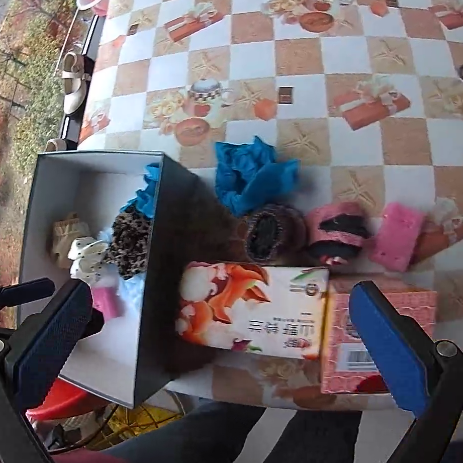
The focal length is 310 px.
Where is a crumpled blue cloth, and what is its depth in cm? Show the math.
Pixel: (250, 176)
Edge pixels: (214, 182), (299, 167)
Size in the image = √((299 - 214)² + (182 - 167)²) = 86 px
Actual size ≈ 9.5 cm
Distance from the camera = focal length × actual size / size in the image = 310 × 9.5 / 86 = 34.2 cm
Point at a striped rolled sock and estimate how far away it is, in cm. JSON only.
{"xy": [273, 230], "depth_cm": 28.9}
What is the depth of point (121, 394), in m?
0.288
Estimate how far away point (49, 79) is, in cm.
146.3
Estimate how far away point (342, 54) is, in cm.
36.6
